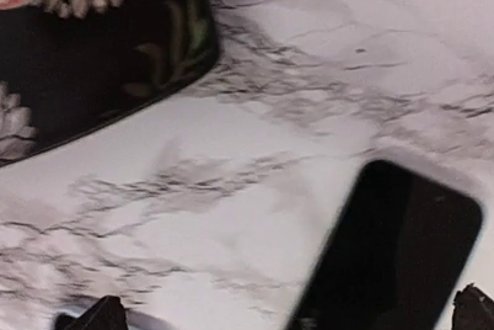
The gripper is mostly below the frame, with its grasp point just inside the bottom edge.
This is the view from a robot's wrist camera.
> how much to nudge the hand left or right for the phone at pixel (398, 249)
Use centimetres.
5 centimetres right
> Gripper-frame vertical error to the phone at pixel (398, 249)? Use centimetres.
6 centimetres down
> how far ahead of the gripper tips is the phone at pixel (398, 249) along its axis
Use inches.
3 inches
